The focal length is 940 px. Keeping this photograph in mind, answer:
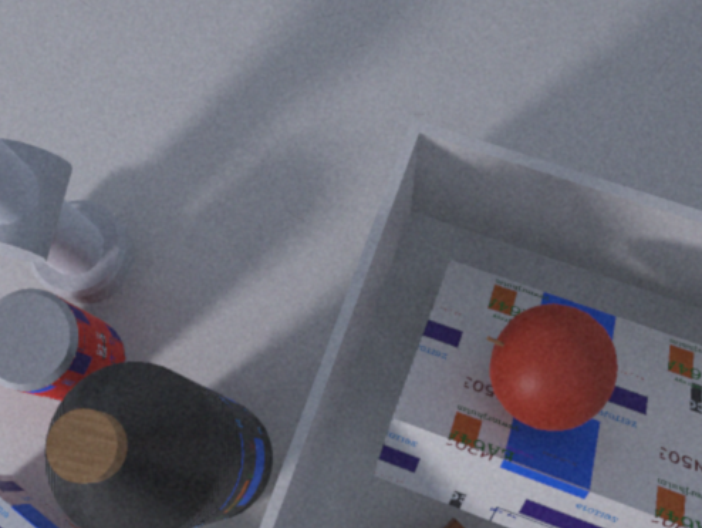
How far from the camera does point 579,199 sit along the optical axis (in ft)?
1.862

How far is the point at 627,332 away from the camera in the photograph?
0.636 metres

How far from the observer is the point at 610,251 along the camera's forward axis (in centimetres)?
64.0

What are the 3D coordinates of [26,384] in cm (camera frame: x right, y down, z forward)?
(-20.3, 7.6, 57.6)

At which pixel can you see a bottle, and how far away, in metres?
(152, 454), 0.413 metres

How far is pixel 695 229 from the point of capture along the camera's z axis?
54.9 cm

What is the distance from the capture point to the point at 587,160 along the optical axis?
723 millimetres

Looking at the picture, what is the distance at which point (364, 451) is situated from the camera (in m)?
0.677

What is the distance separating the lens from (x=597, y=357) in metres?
0.519

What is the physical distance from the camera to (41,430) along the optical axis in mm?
691

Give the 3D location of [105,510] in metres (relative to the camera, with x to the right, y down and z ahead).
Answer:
(-0.111, 0.112, 0.420)

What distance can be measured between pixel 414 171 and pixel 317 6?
21.4cm
